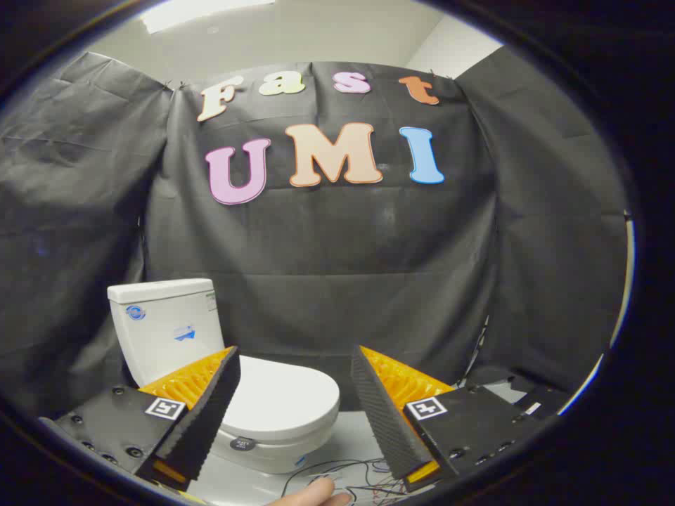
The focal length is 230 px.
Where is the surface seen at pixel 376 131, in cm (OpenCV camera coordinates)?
(17.8, -56.6, 80.8)

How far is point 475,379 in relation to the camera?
0.751 m

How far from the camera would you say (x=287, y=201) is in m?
0.819

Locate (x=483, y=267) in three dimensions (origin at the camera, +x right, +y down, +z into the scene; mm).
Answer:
(612, 59, 820)

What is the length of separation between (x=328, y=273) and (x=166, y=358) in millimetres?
615

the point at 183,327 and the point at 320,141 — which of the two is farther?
the point at 320,141

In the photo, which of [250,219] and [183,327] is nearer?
[183,327]

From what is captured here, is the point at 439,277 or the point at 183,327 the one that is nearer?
the point at 183,327

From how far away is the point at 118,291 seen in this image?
1.116 ft

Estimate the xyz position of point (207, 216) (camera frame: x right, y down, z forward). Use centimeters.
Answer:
(-53.6, -18.1, 83.9)

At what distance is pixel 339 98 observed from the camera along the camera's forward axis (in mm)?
798

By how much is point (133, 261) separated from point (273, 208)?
2.371ft

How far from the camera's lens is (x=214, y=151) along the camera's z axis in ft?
2.706

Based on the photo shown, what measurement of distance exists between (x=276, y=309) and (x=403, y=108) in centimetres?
113.1

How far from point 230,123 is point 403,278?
106.6cm

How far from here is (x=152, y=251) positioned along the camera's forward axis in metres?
0.819

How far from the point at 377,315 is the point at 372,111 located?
0.959 m

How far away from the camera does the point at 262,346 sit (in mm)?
810

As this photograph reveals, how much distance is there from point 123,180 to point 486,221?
1.568 metres

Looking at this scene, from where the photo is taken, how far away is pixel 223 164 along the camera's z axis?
0.826 meters

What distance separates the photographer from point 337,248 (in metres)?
0.822
